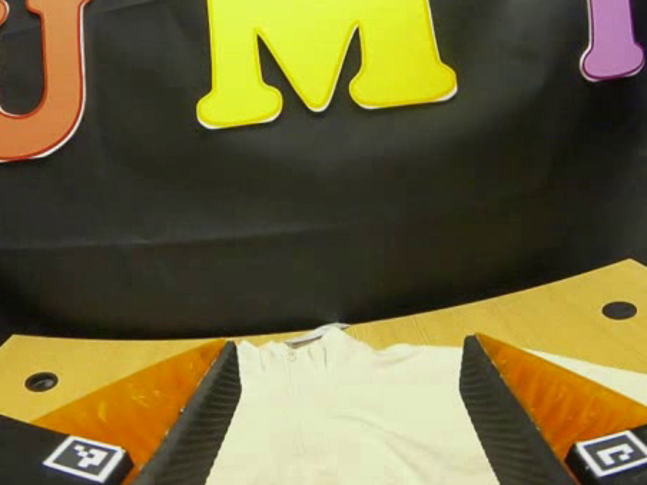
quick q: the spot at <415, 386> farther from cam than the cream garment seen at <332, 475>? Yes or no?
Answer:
yes
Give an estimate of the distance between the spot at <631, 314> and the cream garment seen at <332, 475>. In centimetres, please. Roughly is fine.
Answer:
~46 centimetres
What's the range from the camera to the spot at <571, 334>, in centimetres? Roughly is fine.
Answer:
About 53 centimetres from the camera.
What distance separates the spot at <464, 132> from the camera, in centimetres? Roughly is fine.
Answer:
Its depth is about 58 centimetres.
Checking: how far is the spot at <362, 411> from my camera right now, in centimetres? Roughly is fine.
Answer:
Close to 47 centimetres.
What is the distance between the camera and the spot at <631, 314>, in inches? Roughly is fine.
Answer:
About 21 inches.
